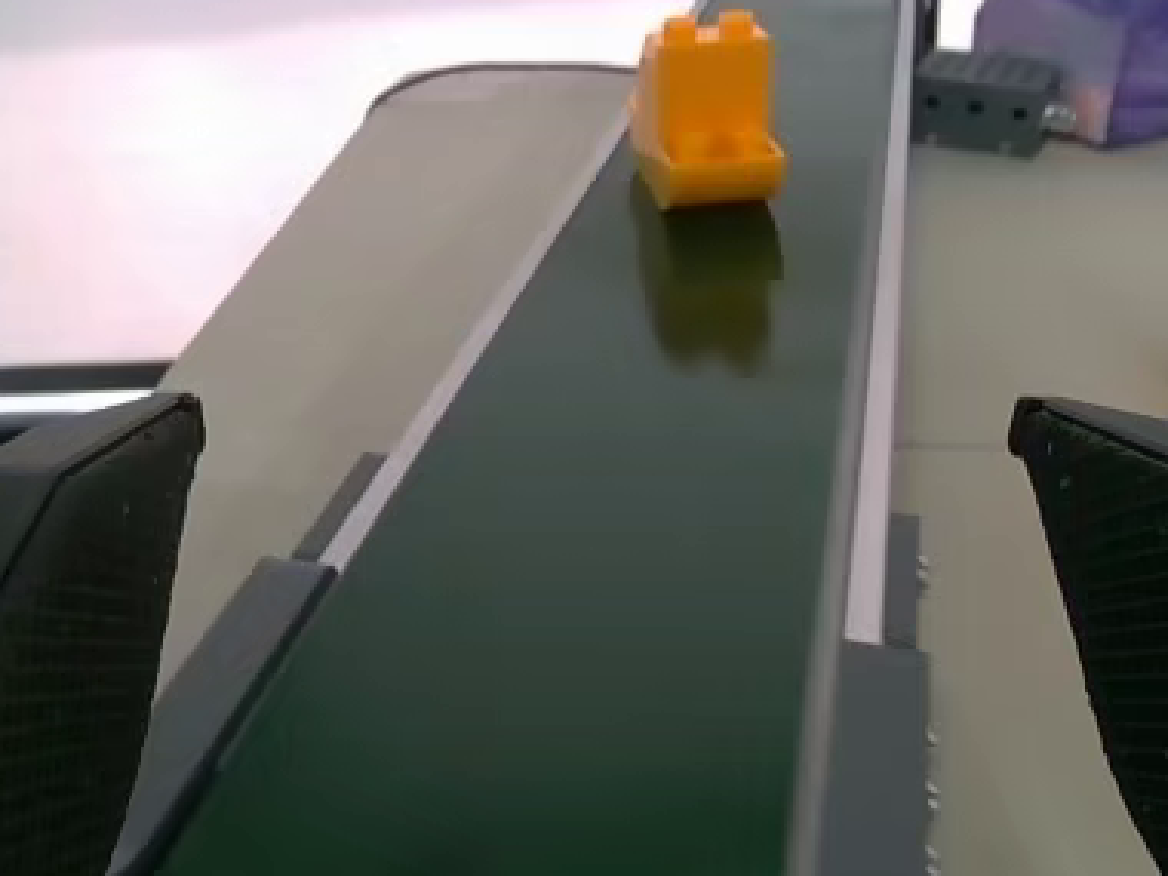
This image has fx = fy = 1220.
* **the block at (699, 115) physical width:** 0.039 metres
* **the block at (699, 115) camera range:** 0.336 metres
